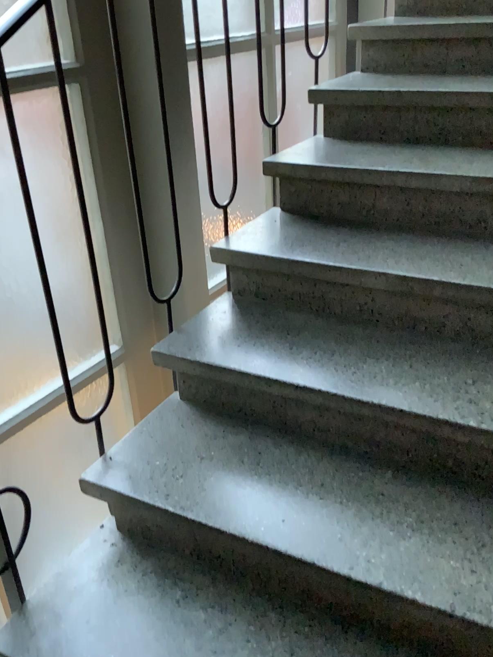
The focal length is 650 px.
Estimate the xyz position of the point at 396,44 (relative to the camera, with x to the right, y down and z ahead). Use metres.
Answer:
(0.52, -0.99, 2.24)

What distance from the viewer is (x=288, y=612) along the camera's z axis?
1.27 metres

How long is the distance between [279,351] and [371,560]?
0.55 metres

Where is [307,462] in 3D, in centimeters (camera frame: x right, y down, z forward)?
(13, 29, 144)

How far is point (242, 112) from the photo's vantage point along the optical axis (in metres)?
2.48

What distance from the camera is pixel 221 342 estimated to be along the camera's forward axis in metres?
1.63

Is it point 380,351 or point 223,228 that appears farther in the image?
point 223,228

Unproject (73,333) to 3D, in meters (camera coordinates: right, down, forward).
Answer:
(-0.52, 0.01, 1.96)

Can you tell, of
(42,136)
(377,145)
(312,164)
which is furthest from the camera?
(377,145)

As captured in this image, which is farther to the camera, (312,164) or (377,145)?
(377,145)

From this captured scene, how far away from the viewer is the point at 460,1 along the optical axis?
2373mm

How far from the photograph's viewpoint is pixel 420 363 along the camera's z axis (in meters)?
1.48

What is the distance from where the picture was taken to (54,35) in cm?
118

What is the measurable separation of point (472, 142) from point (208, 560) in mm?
1373

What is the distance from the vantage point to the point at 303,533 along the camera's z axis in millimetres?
1251

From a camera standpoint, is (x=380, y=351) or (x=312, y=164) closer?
(x=380, y=351)

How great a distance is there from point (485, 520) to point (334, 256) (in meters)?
0.72

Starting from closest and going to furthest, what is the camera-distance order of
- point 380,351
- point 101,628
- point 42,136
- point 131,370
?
point 101,628
point 380,351
point 42,136
point 131,370

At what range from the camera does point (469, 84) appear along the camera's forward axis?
1990mm

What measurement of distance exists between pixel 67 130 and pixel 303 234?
749 mm

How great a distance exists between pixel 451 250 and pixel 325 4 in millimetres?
1171

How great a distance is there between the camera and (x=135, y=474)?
1421mm

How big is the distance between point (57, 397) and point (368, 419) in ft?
3.14
